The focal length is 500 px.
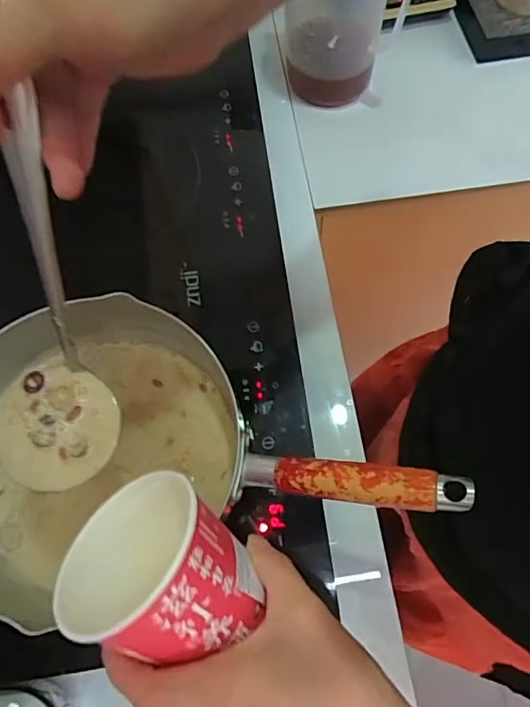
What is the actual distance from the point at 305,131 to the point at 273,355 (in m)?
0.367

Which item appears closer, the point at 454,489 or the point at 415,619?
the point at 454,489

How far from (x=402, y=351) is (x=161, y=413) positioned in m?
0.300

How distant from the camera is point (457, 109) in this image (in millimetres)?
698

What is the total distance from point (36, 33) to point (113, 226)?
402 millimetres

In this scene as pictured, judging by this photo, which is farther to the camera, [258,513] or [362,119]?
[362,119]

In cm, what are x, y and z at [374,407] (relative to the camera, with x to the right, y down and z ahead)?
(13.8, 6.8, 62.0)

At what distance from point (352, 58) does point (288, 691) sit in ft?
2.115

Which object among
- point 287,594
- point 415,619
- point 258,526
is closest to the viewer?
point 287,594

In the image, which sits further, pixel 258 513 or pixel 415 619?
pixel 415 619

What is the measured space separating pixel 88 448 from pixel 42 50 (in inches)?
8.06

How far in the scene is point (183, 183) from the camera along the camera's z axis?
555mm

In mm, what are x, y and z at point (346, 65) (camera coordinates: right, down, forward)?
(102, -358, 611)

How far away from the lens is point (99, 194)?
21.74 inches

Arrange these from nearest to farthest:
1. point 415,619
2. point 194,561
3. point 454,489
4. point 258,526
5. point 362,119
point 194,561 < point 454,489 < point 258,526 < point 415,619 < point 362,119

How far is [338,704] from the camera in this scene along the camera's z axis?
0.237m

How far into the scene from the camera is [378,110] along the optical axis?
674mm

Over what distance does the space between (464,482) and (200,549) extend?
170mm

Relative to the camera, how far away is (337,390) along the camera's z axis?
1.813 feet

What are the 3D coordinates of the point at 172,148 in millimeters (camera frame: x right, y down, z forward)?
(-97, -217, 537)

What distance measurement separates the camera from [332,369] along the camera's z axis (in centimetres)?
55.4

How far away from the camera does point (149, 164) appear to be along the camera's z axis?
0.540 metres

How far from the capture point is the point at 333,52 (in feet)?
1.927
